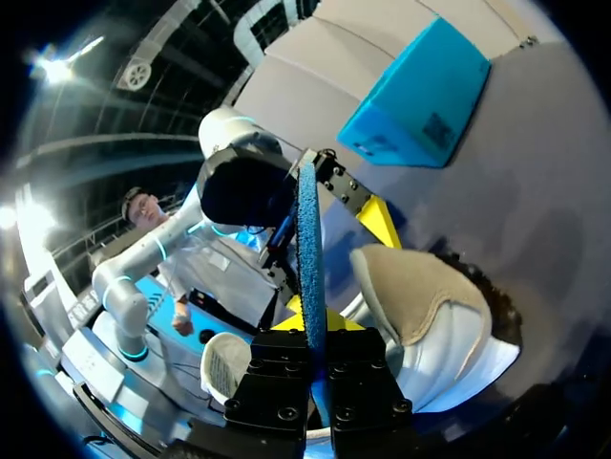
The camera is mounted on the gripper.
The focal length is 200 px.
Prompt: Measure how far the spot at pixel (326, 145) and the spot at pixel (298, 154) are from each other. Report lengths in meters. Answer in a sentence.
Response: A straight line from the spot at pixel (326, 145) to the spot at pixel (298, 154) would be 0.266 m long.

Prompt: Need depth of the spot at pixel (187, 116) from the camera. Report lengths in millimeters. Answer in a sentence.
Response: Seen from the camera, the spot at pixel (187, 116) lies at a depth of 3983 mm.

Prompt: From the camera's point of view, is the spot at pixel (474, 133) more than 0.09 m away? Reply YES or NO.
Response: YES

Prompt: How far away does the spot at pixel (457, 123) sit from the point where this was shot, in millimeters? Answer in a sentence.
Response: The spot at pixel (457, 123) sits 216 mm from the camera.

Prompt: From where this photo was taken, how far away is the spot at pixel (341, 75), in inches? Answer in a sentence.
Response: The spot at pixel (341, 75) lies at roughly 51.7 in from the camera.

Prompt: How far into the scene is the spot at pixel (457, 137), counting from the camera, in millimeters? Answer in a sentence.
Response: The camera sees the spot at pixel (457, 137) at a depth of 223 mm.

